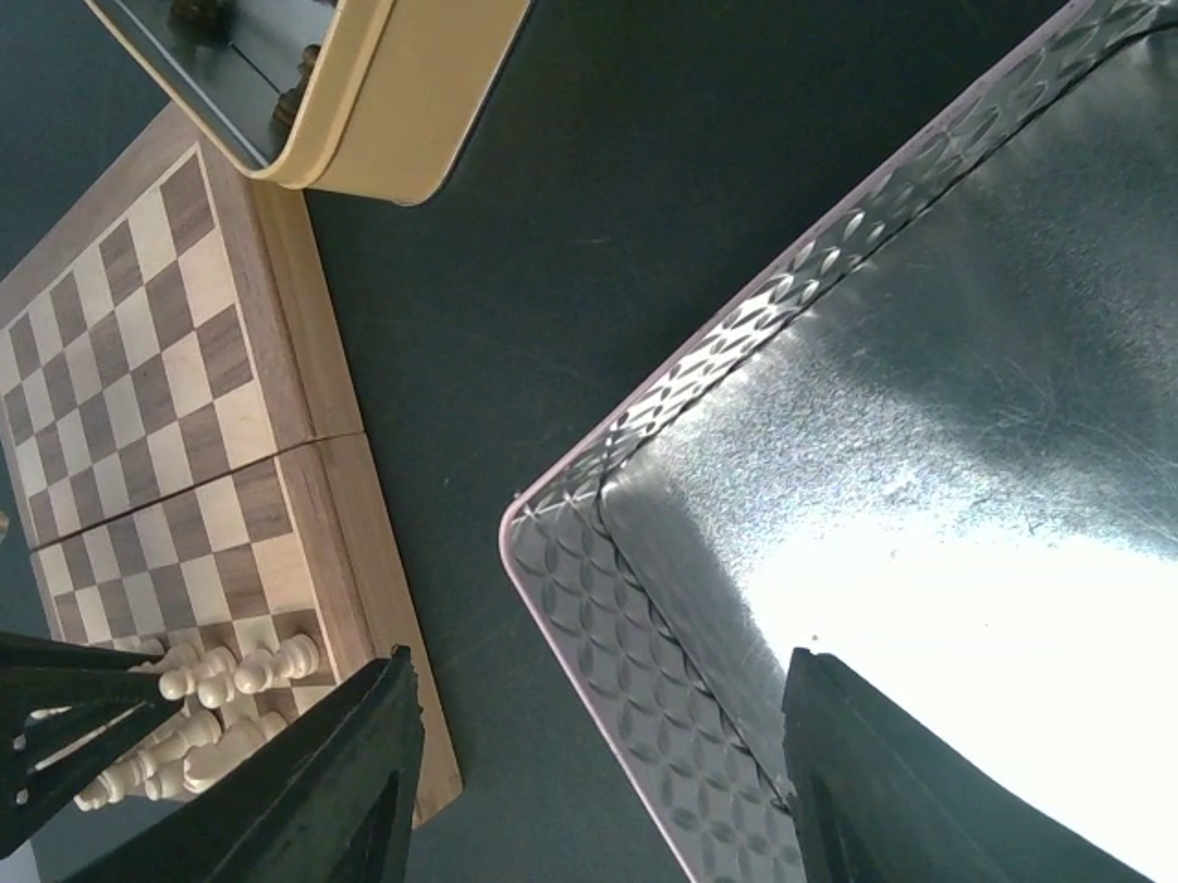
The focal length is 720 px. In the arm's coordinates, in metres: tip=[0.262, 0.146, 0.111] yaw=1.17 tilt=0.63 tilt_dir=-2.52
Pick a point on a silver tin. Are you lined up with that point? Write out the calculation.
Silver tin: pixel (884, 462)
Where the gripper would land, going straight down: (817, 528)
Error right in the image ≈ 0.015 m
Error up in the image ≈ 0.018 m
Image right, in the arm's axes = (cos(yaw), sin(yaw)) = (cos(1.17), sin(1.17)) = (0.390, 0.921)
Image up, in the arm's axes = (-sin(yaw), cos(yaw)) = (-0.921, 0.390)
Move = error right * image right + error up * image up = 0.015 * (0.390, 0.921) + 0.018 * (-0.921, 0.390) = (-0.011, 0.021) m
New position = tip + move = (0.262, 0.146) + (-0.011, 0.021) = (0.251, 0.167) m
Distance to move = sqrt((-0.011)^2 + 0.021^2) = 0.024 m
Lined up (within 0.02 m)? 0.024 >= 0.02, so no
